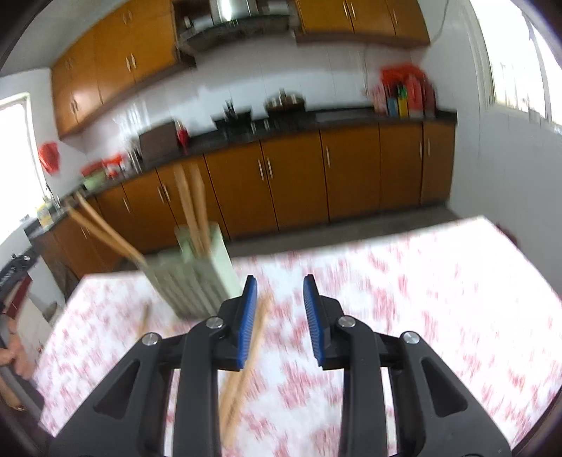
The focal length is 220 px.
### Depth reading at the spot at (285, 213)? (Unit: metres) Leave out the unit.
1.51

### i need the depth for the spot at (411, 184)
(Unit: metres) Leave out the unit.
1.39

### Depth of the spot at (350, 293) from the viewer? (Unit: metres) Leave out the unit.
0.33

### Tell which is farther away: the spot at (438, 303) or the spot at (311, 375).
spot at (438, 303)

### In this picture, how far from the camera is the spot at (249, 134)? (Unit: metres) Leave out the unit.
1.30

